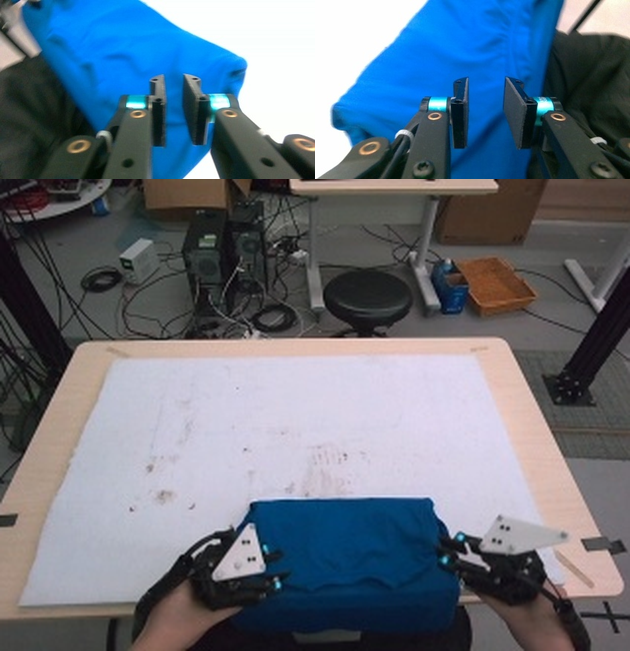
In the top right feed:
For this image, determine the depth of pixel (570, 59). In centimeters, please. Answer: Pixel (570, 59) sits about 31.1 cm away.
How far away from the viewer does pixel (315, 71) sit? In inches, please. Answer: 7.2 in from the camera.
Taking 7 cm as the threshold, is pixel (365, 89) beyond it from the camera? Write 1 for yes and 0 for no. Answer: 1
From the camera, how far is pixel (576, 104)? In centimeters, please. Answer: Looks like 25.7 cm.
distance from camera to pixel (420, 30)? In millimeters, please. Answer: The depth is 190 mm.
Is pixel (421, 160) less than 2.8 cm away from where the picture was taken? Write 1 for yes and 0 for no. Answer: 0
